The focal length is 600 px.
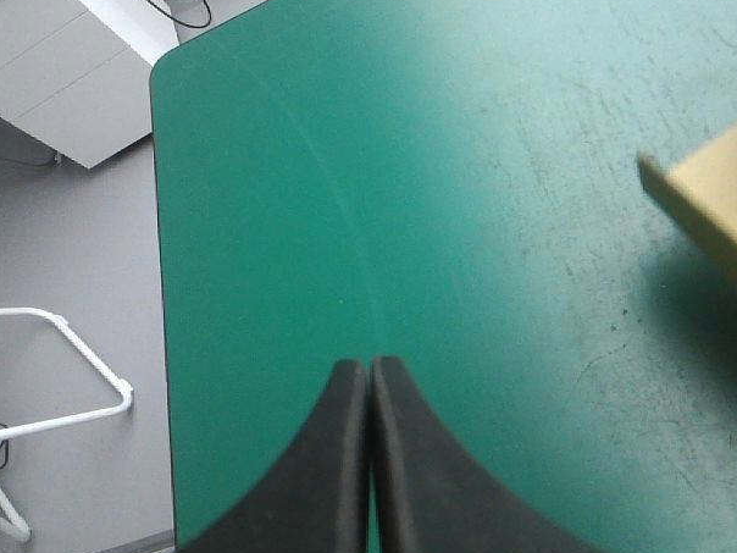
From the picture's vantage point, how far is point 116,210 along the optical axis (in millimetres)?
1907

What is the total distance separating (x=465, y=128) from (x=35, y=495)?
1.679m

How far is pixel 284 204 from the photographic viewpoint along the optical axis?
1.801ft

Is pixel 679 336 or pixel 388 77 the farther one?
pixel 388 77

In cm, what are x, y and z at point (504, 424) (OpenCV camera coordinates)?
(9.2, 10.0, 41.9)

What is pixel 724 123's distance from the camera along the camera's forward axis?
16.71 inches

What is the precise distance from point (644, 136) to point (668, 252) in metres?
0.092

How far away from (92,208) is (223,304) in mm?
1627

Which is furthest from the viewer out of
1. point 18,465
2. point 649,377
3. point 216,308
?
point 18,465

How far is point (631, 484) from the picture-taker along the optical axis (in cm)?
38.1

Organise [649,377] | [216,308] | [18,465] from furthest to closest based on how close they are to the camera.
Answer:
[18,465] > [216,308] > [649,377]

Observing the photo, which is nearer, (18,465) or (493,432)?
(493,432)

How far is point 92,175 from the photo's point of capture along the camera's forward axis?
2.004 m

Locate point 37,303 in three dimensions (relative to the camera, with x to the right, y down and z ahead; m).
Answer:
(-1.041, 0.083, 1.909)

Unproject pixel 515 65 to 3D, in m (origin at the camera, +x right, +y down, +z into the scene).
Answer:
(0.124, -0.178, 0.503)

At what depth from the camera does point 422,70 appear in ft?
1.761

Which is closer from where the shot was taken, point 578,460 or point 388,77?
point 578,460

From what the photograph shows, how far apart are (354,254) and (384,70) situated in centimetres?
18.2

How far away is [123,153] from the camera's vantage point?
6.499 ft

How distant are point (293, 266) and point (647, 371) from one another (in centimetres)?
28.5

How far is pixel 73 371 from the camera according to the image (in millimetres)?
1760

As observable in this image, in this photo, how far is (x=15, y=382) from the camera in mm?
1834

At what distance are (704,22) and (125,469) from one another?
62.42 inches
